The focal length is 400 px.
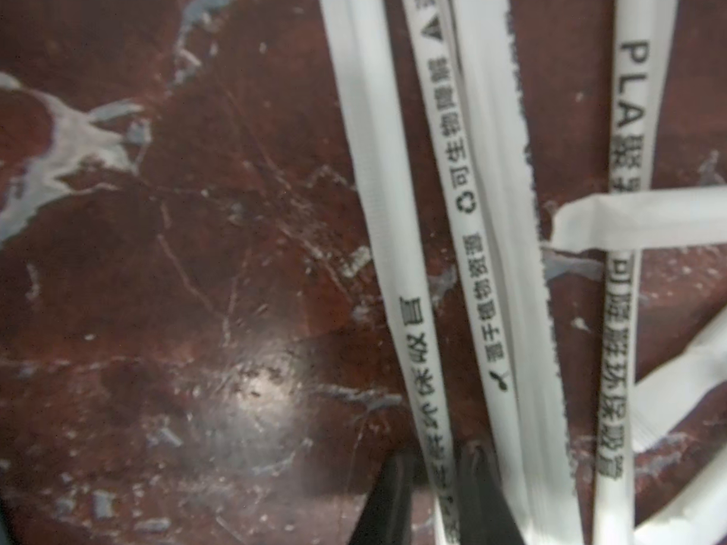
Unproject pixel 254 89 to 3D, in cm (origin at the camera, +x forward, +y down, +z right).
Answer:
(7.9, -3.3, -2.0)

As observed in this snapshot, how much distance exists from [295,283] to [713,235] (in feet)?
0.289

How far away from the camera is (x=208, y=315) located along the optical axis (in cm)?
9.4

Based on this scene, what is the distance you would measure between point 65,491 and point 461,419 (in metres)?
0.093

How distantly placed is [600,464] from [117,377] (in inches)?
4.47

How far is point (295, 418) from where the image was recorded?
10.0cm

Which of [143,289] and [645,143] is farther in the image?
[143,289]

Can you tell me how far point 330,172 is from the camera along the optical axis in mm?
82

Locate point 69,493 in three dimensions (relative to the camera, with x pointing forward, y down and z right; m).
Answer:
(0.110, 0.047, -0.066)

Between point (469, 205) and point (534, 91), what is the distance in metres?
0.025

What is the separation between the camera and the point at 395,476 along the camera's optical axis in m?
0.085

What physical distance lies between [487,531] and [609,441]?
0.044 metres

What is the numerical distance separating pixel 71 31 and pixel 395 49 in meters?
0.058

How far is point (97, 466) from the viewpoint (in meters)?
0.107

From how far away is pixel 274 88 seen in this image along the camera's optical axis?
0.258ft

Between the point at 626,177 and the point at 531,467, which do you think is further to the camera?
the point at 531,467

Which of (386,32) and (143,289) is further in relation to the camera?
(143,289)

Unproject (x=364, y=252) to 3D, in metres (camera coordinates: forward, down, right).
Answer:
(0.086, -0.004, 0.001)

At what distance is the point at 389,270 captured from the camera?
86 mm

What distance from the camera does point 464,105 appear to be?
0.239ft

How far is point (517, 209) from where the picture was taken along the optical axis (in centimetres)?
7.7
